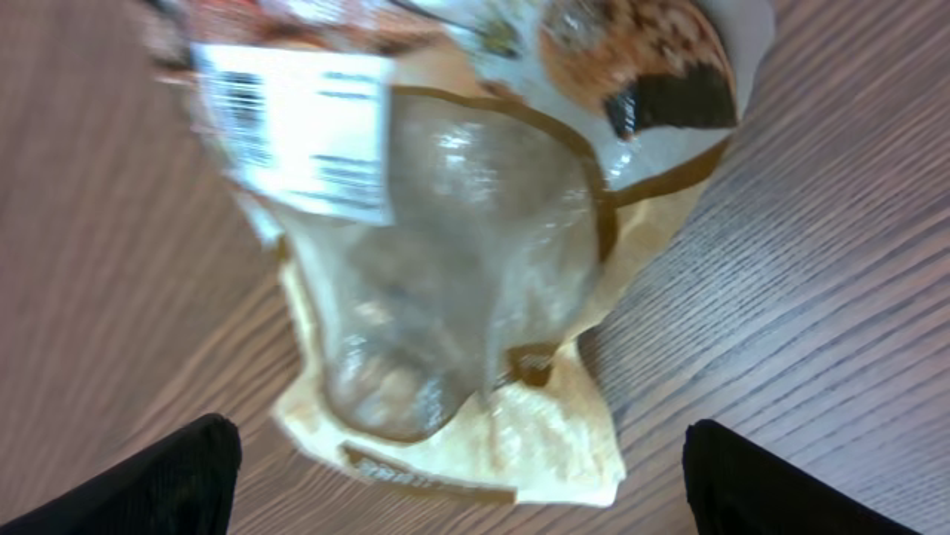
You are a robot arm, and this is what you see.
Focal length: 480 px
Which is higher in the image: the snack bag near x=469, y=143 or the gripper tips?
In the image, the snack bag near x=469, y=143 appears higher than the gripper tips.
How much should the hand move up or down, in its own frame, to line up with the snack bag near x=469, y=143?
Move the gripper 5.0 centimeters up.
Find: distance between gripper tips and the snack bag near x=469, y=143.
My estimate: 6.6 centimeters.
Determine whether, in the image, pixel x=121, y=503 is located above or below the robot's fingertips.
In the image, pixel x=121, y=503 is below the robot's fingertips.
